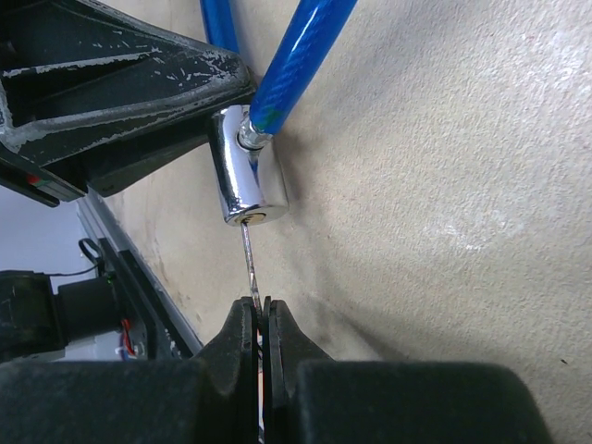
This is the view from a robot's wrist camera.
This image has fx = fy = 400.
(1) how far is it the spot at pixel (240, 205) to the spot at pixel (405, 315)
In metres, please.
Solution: 0.064 metres
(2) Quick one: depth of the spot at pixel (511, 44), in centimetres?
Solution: 9.0 centimetres
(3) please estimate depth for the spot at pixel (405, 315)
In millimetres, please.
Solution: 126 millimetres
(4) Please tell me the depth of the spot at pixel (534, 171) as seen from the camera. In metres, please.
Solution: 0.090 metres
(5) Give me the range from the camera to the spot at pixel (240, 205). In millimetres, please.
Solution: 139 millimetres
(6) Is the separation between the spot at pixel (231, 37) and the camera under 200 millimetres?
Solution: yes
